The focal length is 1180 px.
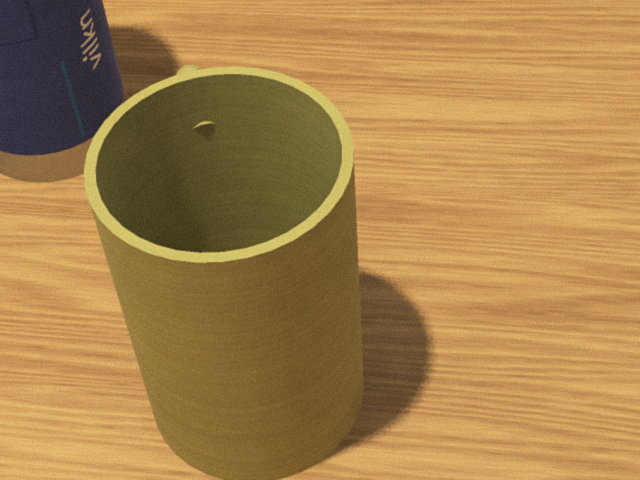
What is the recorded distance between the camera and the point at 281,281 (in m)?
0.293

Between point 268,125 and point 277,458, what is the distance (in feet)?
0.328

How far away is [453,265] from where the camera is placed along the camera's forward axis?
1.360ft

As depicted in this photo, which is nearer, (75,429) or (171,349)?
(171,349)

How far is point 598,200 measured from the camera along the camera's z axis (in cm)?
43.1

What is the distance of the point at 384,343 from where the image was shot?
0.395 meters

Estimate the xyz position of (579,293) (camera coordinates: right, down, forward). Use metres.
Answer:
(0.089, 0.018, 0.404)

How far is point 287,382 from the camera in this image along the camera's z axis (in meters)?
0.326

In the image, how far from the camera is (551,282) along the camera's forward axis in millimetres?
408

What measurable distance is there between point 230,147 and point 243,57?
15.4cm

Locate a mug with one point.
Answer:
[252,314]

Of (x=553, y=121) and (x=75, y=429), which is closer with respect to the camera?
(x=75, y=429)

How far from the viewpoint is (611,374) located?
0.382 meters

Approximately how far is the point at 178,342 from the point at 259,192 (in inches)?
2.64

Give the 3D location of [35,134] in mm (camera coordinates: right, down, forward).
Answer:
(-104, -39, 431)

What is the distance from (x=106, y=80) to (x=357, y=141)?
0.322 ft

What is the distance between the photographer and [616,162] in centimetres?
44.2

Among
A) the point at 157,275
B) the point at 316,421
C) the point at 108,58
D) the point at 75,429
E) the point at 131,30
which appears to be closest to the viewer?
the point at 157,275
